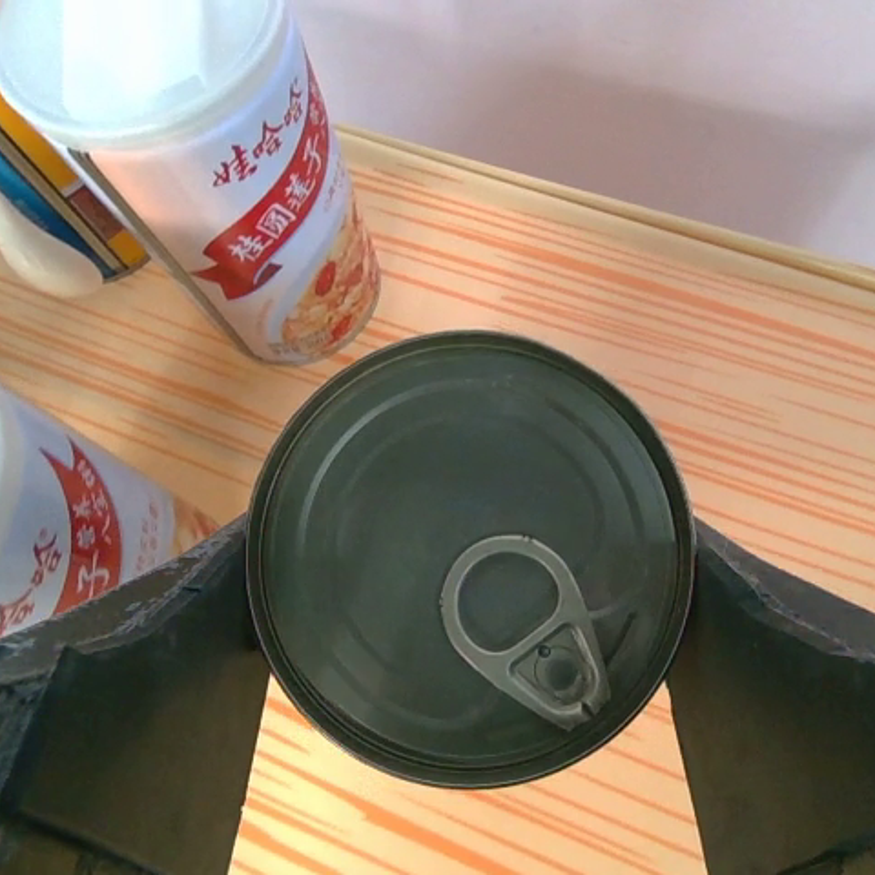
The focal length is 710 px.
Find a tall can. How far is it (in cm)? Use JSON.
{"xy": [186, 104], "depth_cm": 15.0}
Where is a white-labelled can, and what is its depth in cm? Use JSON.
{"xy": [20, 520], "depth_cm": 12.8}
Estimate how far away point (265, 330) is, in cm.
23.1
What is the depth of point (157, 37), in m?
0.15
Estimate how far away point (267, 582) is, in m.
0.12
